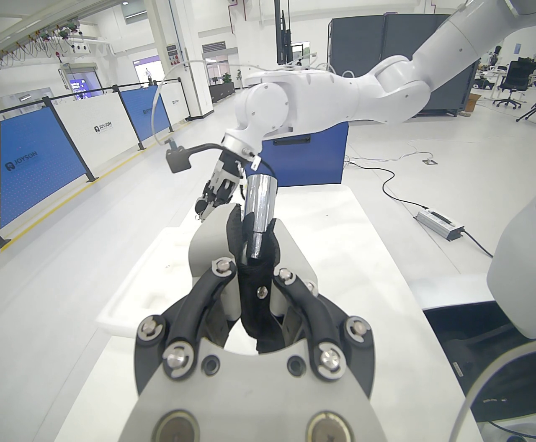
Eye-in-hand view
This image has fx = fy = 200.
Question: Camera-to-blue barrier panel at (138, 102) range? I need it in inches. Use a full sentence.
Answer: Relative to the camera, the blue barrier panel at (138, 102) sits at a depth of 156.7 in.

